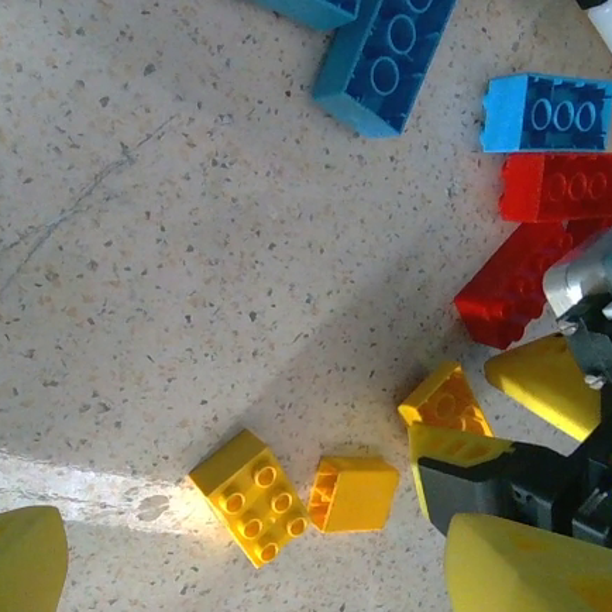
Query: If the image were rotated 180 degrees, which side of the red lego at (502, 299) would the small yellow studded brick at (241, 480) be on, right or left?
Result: right
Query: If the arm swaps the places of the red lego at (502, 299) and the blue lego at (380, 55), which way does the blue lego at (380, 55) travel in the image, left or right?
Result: right
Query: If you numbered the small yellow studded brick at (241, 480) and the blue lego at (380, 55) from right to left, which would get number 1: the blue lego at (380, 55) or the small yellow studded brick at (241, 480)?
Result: the blue lego
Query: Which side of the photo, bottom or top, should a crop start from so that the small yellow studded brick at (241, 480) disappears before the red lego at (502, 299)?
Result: bottom
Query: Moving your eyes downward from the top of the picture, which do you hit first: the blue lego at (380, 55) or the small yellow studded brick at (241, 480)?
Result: the blue lego
